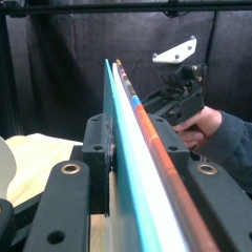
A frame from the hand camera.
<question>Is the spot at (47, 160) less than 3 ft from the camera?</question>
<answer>Yes.</answer>
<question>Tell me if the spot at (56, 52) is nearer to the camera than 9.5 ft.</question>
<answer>Yes.</answer>
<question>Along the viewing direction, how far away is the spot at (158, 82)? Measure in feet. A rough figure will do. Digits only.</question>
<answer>4</answer>
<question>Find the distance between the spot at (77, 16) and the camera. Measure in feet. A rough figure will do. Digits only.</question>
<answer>4</answer>
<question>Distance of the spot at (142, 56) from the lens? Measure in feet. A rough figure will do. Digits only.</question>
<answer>4</answer>
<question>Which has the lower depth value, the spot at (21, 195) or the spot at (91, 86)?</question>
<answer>spot at (21, 195)</answer>
